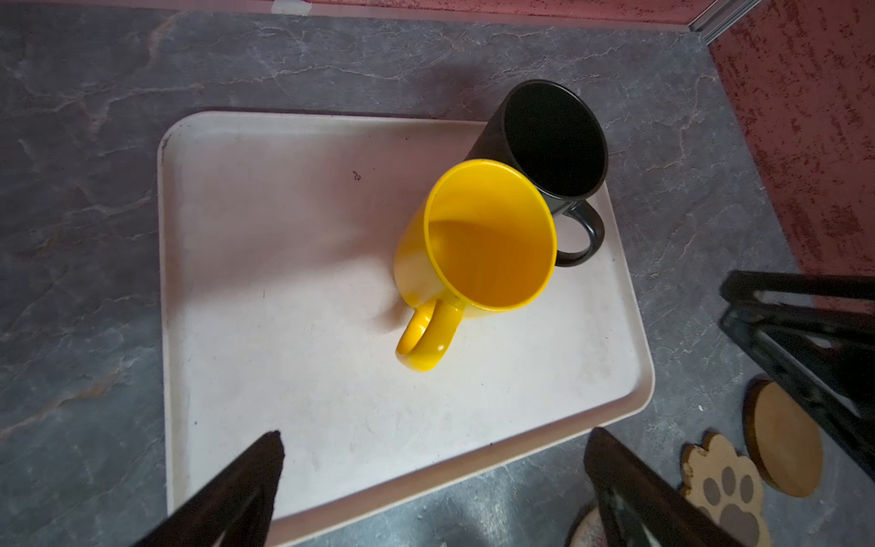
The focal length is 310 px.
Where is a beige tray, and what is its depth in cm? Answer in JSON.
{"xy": [284, 284], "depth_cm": 22.1}
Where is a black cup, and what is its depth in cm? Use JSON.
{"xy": [554, 141], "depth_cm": 23.4}
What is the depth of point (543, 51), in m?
0.356
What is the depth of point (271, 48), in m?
0.257
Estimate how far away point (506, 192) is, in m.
0.190
